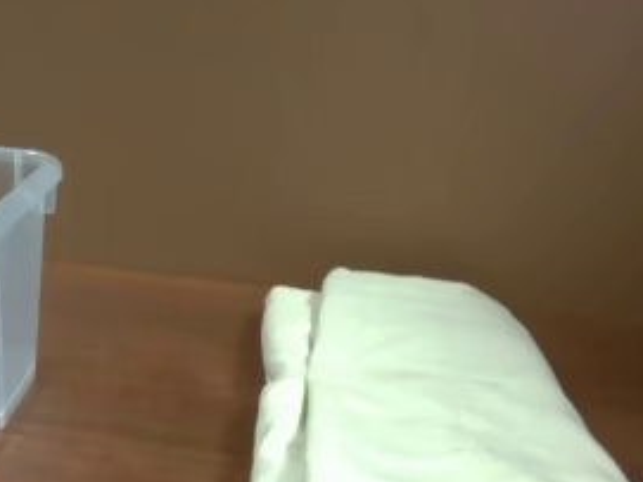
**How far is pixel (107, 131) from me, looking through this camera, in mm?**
around 582 millimetres

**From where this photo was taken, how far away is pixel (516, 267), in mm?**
around 618 millimetres

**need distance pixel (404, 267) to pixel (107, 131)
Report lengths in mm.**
around 253 millimetres

